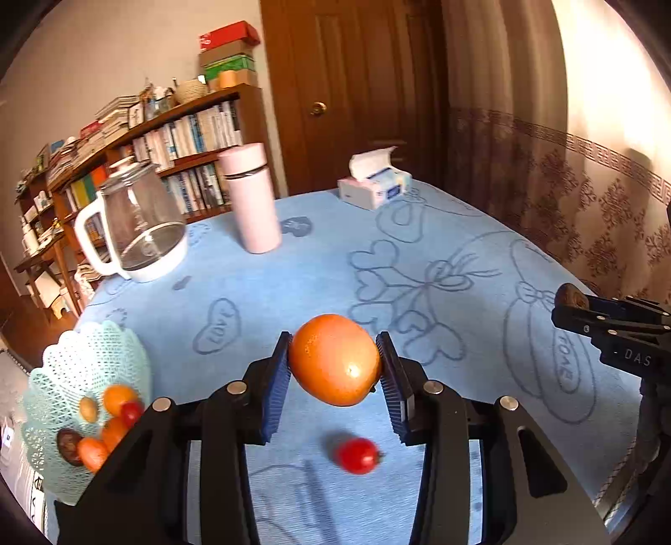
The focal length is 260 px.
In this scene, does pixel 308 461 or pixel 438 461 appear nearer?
pixel 438 461

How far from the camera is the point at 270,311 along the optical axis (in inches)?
11.21

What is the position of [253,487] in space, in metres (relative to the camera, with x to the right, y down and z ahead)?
(-0.059, 0.156, 0.133)

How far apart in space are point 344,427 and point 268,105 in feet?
4.114

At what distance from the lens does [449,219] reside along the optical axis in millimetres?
413

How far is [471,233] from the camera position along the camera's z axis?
376 mm

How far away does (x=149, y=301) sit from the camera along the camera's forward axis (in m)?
0.307

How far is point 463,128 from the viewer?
2.585ft

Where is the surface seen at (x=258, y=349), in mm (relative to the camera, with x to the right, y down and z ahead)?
(-75, 75, 244)

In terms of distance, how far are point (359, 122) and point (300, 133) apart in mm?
278

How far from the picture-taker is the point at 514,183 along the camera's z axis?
719 millimetres

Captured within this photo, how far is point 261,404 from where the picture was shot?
0.226 ft

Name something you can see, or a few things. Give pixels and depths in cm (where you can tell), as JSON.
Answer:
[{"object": "mint lace basket", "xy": [80, 360]}, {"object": "glass kettle", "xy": [134, 226]}, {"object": "brown door", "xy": [357, 92], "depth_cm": 94.9}, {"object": "tissue pack", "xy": [372, 185], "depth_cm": 44.8}, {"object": "blue tablecloth", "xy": [294, 276], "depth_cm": 33.1}, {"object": "patterned curtain", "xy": [586, 189]}]

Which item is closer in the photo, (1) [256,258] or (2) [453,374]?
(2) [453,374]

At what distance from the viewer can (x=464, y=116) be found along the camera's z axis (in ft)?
2.487

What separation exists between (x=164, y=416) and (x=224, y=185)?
3.854 ft

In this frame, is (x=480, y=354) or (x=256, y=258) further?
(x=256, y=258)

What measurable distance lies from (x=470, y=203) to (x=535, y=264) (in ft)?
2.239
